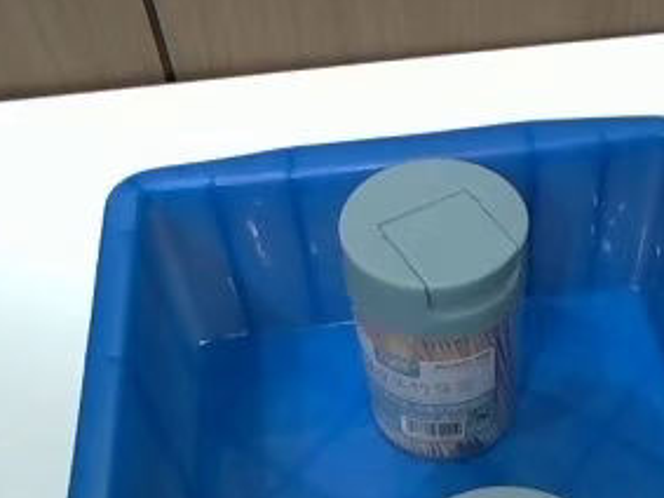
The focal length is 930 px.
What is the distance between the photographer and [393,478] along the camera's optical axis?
270 mm

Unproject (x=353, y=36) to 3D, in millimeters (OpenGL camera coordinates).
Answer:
(11, 96, -429)

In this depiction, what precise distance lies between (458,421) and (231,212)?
89 mm

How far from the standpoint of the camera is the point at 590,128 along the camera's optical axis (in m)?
0.27

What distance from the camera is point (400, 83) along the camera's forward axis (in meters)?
0.42

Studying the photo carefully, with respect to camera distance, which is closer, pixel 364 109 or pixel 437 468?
pixel 437 468

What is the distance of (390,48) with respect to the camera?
43.4 cm

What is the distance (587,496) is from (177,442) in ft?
0.38

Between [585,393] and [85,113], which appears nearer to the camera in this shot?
[585,393]

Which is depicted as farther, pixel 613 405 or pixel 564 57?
pixel 564 57

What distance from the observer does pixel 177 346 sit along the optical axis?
0.28 m

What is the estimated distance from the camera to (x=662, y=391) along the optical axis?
28.1 cm

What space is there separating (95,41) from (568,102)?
0.21m

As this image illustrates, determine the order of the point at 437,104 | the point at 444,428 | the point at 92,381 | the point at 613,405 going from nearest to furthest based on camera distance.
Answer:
the point at 92,381, the point at 444,428, the point at 613,405, the point at 437,104

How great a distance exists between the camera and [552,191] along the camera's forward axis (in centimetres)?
28.2

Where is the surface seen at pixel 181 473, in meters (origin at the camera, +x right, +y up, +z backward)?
(-0.040, -0.061, -0.259)

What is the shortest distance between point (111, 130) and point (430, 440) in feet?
0.73

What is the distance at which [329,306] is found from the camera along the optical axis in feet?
1.01

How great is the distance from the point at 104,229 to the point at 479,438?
11.8cm

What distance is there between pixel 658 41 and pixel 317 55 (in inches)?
6.40

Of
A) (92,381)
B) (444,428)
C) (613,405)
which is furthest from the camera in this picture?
(613,405)

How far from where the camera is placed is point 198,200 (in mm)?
272

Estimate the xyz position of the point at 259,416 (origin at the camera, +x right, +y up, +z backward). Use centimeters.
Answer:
(-2.2, -5.2, -28.9)
